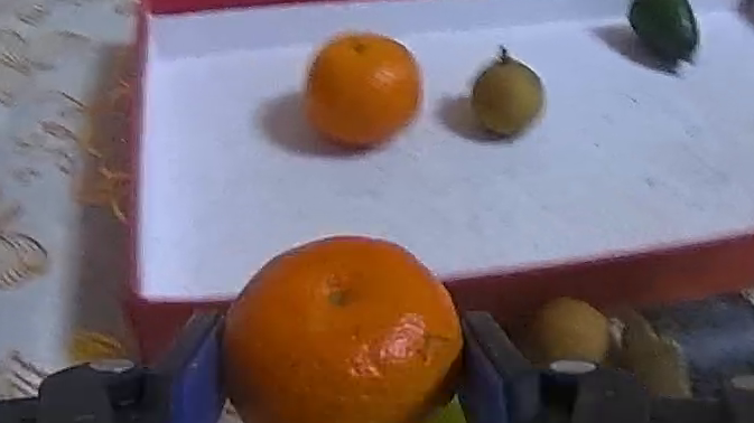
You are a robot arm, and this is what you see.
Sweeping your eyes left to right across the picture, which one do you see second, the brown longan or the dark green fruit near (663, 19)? the dark green fruit
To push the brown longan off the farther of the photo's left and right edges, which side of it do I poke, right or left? right
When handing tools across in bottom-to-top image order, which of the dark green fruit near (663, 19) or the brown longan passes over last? the dark green fruit
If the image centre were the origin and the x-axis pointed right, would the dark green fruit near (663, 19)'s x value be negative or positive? positive
